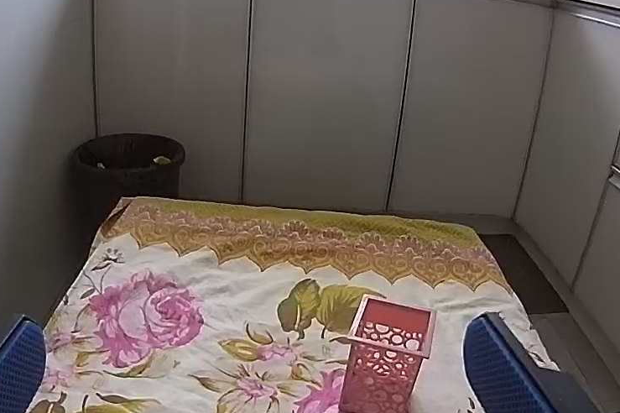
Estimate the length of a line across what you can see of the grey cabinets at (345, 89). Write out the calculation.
True span ≈ 39.8 cm
Opposite edges: (248, 82), (402, 94)
Span in the image = √((402 - 248)² + (94 - 82)²) = 154 px
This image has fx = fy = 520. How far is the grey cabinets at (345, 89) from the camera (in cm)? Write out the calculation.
Depth = focal length · true span / span in the image = 520 · 39.8 / 154 = 134.4 cm
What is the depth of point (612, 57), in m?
0.932
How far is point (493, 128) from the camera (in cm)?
131.6
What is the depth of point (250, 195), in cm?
140.6
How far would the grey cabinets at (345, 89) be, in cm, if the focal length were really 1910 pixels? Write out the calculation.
Depth = focal length · true span / span in the image = 1910 · 39.8 / 154 = 493.6 cm
